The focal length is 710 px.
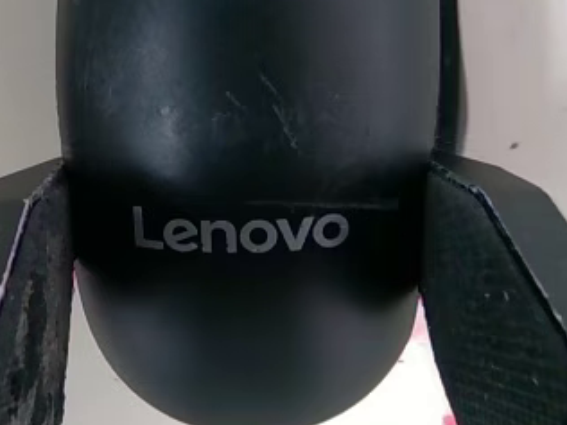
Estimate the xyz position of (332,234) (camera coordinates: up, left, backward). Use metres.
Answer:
(-0.002, -0.006, -0.086)

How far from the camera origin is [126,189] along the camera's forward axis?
0.278ft

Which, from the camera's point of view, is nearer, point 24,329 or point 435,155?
point 24,329

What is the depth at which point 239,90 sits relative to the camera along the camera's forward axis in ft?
0.27

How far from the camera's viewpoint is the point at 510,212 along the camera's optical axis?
0.08 metres

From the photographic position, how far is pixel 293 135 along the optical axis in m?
0.08

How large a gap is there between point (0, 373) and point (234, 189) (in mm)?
34

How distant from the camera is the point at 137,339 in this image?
0.09m

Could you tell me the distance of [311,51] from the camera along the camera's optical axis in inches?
3.23

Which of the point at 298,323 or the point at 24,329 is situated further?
the point at 298,323

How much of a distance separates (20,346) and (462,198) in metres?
0.05

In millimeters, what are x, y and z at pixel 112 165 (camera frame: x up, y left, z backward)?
(6, 21, -85)

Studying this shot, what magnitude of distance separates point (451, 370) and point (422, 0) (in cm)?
4.5

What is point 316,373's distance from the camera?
3.61 inches

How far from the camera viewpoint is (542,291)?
6.7cm

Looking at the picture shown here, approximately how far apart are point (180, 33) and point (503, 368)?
0.161ft

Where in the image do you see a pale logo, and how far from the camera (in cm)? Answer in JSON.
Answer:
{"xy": [241, 230], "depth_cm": 8.4}
